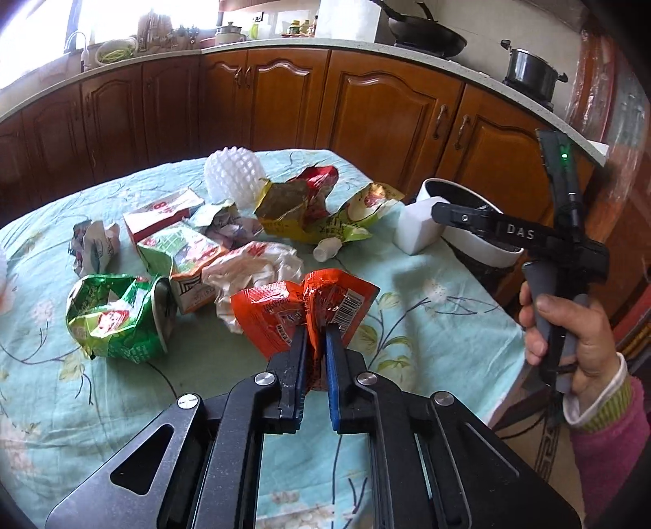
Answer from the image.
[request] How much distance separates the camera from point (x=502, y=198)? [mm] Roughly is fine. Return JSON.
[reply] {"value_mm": 570}
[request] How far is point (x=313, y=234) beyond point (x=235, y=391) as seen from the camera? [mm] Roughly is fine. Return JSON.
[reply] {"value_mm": 184}
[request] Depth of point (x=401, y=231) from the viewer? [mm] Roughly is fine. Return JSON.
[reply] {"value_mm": 264}
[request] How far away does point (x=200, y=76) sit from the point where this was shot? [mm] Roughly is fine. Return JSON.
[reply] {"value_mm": 1045}
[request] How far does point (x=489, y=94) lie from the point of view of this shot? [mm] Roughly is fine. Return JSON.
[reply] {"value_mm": 431}
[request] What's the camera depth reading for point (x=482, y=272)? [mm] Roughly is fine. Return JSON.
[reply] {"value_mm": 285}
